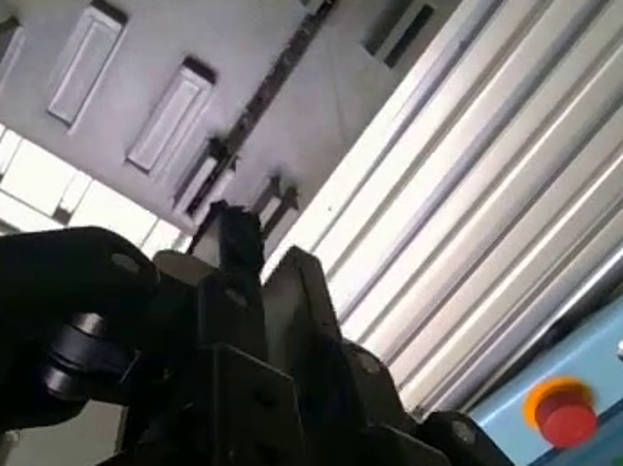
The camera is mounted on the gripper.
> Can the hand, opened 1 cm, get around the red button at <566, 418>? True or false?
false
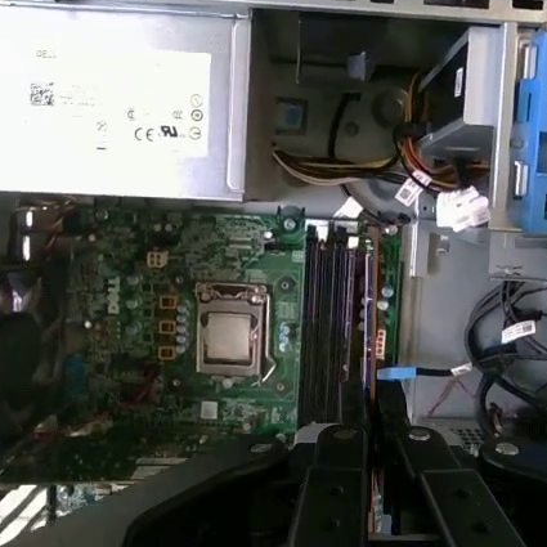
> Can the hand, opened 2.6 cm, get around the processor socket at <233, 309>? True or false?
false
